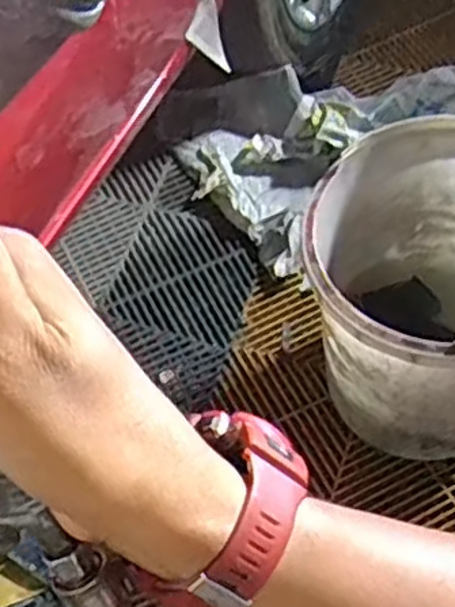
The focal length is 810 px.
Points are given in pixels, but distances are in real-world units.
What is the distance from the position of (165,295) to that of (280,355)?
0.641ft

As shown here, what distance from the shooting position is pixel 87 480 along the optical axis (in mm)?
235

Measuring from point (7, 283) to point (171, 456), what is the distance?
0.074m

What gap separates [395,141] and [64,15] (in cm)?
73.9

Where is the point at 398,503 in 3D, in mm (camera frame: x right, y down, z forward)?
(215, 250, 990)

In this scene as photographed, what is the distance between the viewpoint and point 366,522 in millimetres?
307

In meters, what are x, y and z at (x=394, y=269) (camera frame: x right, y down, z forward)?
(0.217, -0.043, 1.060)

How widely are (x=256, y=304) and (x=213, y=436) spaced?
0.880 metres

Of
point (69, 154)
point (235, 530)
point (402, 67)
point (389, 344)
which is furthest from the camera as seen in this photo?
point (402, 67)

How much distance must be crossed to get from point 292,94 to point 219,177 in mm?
164

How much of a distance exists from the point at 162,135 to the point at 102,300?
309mm

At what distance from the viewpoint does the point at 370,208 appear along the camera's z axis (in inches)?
39.81

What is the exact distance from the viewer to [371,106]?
1.246 metres

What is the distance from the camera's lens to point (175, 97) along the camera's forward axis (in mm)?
1326

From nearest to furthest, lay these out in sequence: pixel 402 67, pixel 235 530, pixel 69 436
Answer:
pixel 69 436 → pixel 235 530 → pixel 402 67

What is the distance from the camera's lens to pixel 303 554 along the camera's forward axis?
272 mm

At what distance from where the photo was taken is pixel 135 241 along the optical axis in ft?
4.056

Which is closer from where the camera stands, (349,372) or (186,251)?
(349,372)

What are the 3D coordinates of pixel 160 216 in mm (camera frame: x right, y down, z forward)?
(-99, -127, 1257)

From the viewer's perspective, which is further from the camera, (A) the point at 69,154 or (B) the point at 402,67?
(B) the point at 402,67

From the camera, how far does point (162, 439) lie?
10.01 inches

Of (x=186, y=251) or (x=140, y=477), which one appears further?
(x=186, y=251)

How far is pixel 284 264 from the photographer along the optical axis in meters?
1.174
